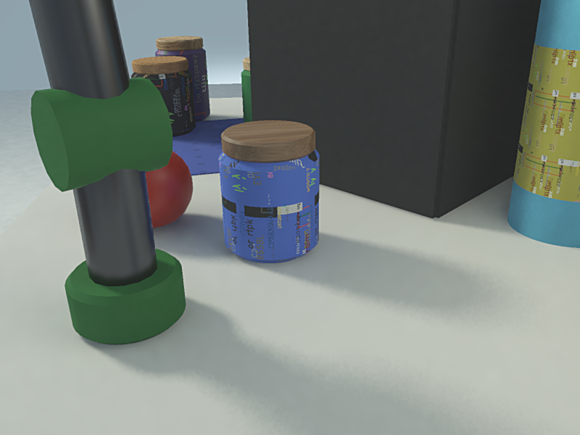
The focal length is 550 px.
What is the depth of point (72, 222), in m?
0.516
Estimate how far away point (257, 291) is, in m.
0.396
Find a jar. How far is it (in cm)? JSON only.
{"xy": [270, 190], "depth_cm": 40.4}
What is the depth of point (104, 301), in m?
0.326
